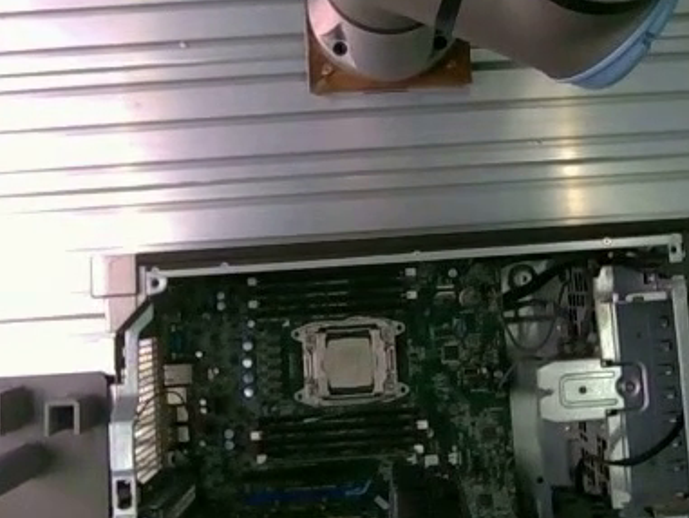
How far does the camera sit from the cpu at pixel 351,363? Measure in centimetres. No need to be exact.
65 cm.
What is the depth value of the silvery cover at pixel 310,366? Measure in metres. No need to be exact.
0.66 m.
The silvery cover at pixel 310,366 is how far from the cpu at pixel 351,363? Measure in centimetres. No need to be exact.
4 cm.
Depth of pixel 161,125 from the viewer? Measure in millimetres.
701 mm.
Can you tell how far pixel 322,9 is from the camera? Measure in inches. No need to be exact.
25 in.
